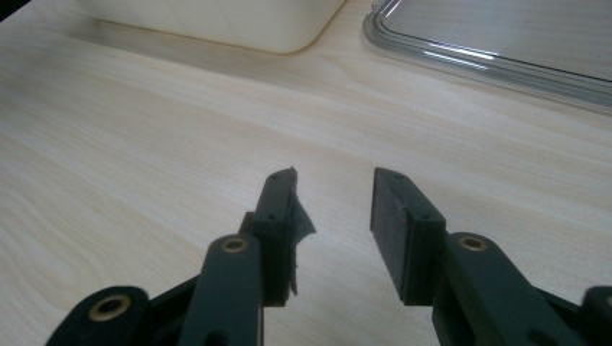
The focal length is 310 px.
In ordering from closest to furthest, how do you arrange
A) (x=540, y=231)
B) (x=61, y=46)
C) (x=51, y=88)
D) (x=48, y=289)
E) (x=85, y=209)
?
(x=540, y=231) → (x=48, y=289) → (x=85, y=209) → (x=51, y=88) → (x=61, y=46)

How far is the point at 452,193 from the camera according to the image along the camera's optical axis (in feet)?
0.493

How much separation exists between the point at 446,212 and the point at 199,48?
0.227 m

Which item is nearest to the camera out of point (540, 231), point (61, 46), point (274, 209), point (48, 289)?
point (274, 209)

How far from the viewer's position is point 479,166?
6.06 inches

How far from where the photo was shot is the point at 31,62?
0.317 metres

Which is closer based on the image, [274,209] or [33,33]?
[274,209]

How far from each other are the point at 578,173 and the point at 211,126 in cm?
20.2

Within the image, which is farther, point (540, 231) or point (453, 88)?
point (453, 88)

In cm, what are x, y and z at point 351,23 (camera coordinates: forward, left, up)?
(23.0, -3.4, 11.0)

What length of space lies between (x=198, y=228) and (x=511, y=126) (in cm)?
17.5

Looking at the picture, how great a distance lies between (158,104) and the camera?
23.6cm

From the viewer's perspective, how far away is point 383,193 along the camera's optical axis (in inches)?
3.55

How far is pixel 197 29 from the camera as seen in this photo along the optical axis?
248mm

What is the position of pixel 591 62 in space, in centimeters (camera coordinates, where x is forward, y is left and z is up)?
(16.6, -15.2, 5.9)

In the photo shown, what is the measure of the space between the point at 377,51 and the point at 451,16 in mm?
54

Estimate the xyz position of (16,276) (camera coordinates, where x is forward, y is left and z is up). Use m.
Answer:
(0.186, 0.172, -0.062)

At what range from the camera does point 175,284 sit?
6.28 inches

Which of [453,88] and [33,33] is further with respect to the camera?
[33,33]

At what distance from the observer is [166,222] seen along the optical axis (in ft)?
0.592

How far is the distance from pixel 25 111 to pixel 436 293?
352 millimetres

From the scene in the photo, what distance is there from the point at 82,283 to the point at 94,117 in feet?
0.444

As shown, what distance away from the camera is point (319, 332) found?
0.134m
